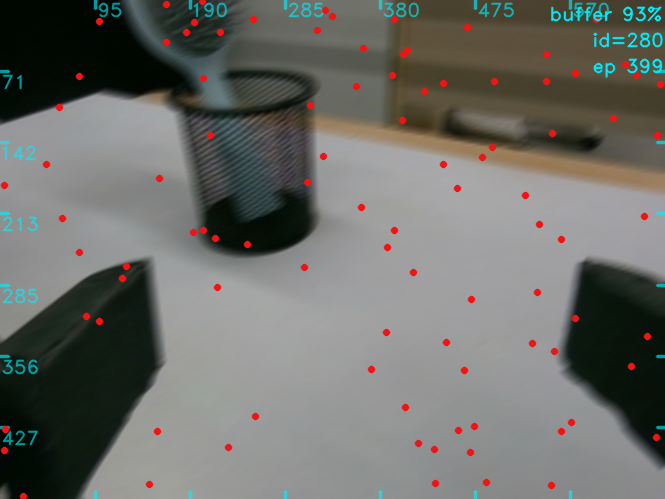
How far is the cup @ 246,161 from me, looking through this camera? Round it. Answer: About 26 cm
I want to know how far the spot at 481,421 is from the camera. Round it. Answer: About 19 cm
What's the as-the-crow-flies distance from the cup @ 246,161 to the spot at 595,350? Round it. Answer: About 21 cm
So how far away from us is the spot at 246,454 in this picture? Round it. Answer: About 18 cm
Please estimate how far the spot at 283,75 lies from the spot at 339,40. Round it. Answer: About 129 cm
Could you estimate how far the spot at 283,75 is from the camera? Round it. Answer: About 30 cm
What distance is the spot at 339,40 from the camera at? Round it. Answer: About 147 cm
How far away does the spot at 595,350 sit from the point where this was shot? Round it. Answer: About 9 cm
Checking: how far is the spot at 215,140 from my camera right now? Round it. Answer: About 25 cm
